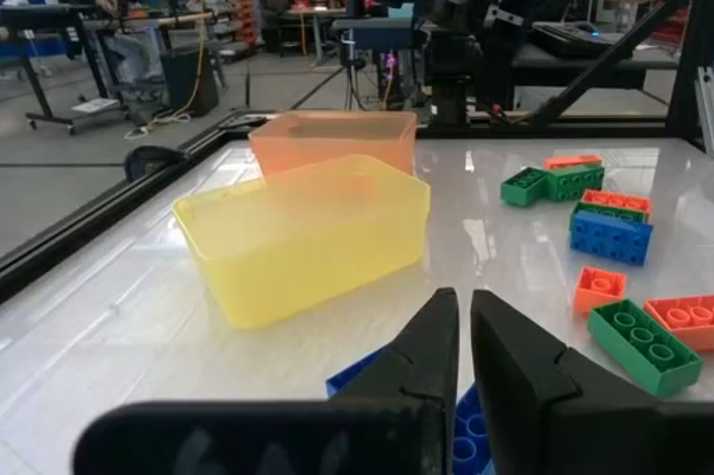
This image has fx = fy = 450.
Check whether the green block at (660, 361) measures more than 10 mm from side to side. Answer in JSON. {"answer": true}
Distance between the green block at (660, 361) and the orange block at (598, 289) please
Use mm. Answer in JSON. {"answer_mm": 81}
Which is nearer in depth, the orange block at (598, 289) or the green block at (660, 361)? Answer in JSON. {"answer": "green block"}
